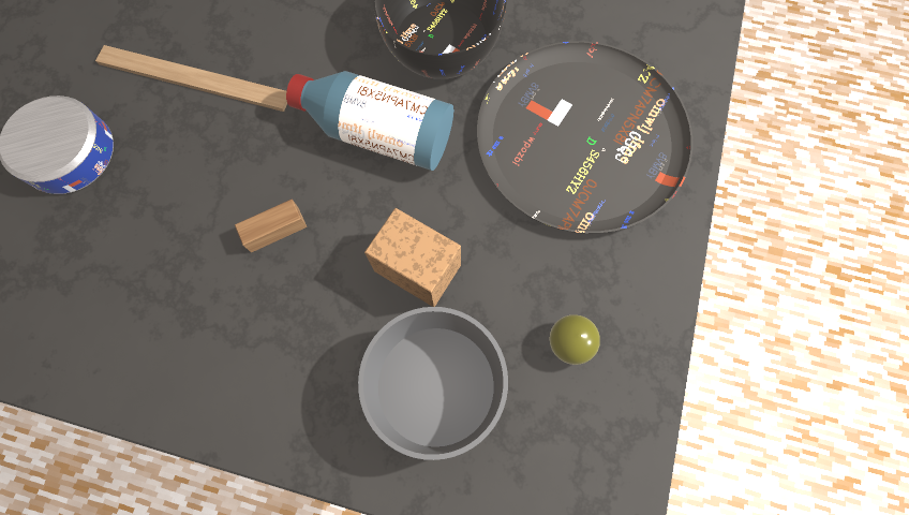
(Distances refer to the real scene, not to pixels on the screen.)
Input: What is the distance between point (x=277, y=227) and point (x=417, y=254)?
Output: About 0.13 metres.
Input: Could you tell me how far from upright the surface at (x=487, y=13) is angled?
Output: About 25°.
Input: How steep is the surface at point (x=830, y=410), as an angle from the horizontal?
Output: About 0°.
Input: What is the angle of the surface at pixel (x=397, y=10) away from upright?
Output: About 25°.
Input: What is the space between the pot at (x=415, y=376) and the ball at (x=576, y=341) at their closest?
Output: About 0.04 metres.
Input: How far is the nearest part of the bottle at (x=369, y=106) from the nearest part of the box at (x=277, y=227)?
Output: About 0.07 metres.
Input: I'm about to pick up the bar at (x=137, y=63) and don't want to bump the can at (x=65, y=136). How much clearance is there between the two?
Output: About 0.05 metres.
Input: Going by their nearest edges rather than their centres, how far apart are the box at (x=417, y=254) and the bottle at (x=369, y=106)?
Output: About 0.05 metres.
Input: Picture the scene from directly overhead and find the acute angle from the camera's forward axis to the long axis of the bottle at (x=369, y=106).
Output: About 69°.
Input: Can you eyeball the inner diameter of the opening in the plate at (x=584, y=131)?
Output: About 0.19 metres.
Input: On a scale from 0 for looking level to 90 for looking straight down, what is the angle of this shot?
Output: About 73°.
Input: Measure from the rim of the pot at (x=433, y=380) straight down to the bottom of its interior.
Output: About 0.05 metres.
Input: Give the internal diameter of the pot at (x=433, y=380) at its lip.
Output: About 0.10 metres.
